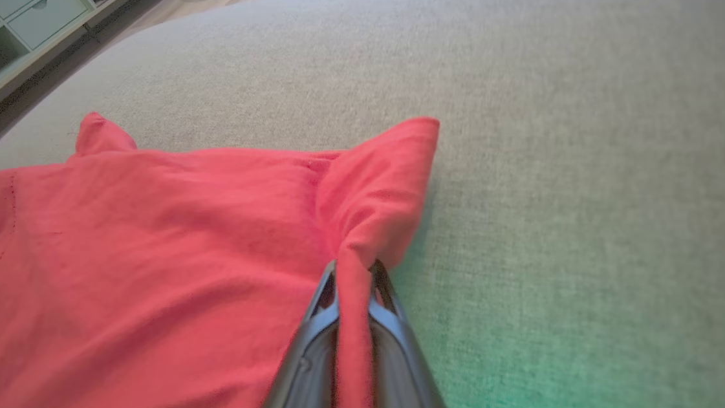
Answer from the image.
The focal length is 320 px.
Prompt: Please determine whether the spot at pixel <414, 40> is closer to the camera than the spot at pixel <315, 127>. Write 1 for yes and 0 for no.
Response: 0

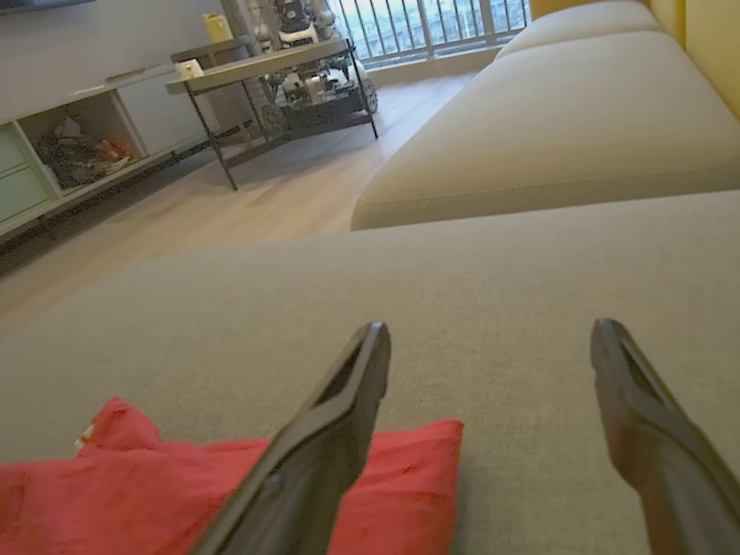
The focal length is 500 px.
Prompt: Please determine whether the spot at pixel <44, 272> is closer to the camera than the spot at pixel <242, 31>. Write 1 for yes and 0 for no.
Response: 1

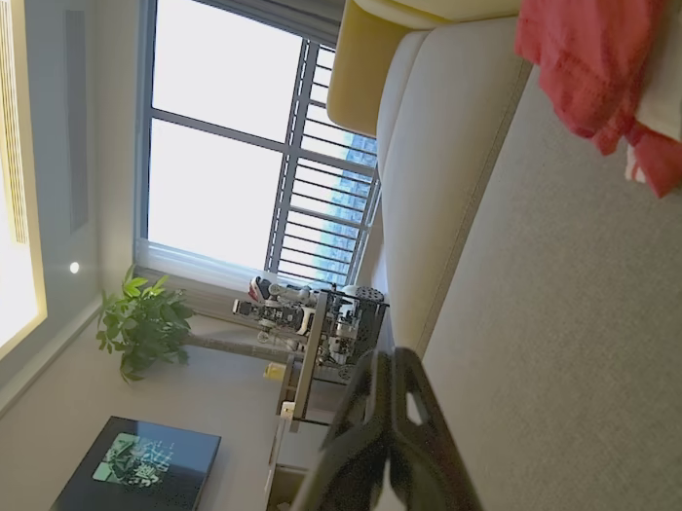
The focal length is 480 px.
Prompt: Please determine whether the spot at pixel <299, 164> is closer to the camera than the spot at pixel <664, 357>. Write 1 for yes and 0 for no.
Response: 0

